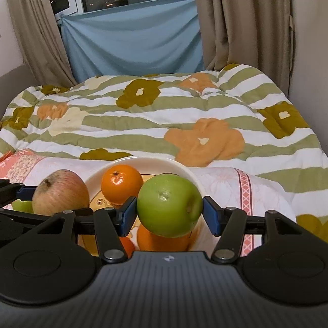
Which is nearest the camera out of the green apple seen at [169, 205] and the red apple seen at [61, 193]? green apple
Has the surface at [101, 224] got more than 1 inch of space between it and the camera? yep
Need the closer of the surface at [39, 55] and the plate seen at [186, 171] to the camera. plate seen at [186, 171]
